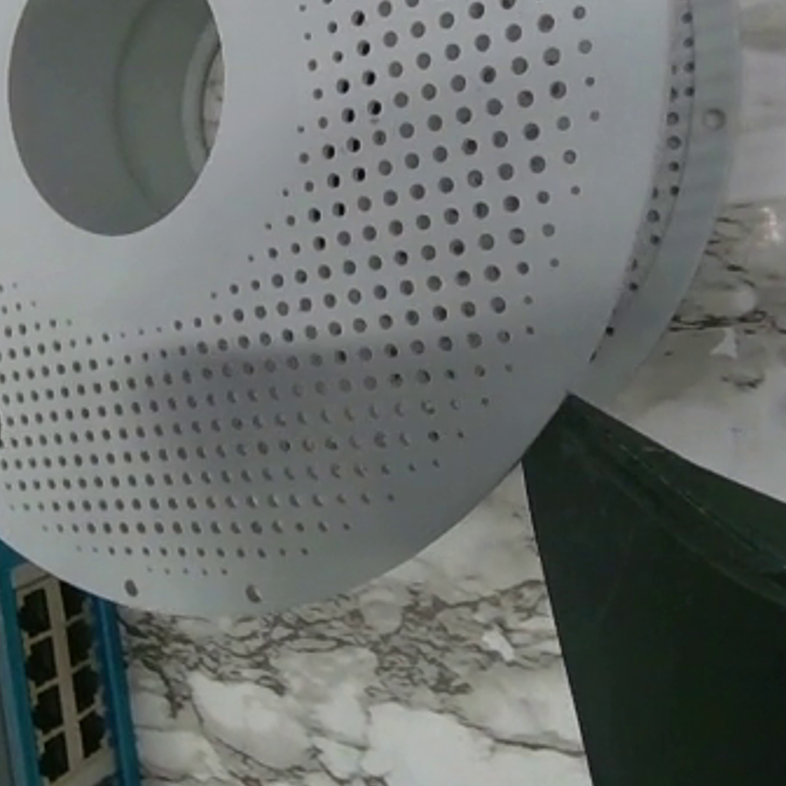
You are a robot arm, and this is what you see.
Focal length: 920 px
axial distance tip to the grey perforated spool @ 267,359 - 1.0 centimetres
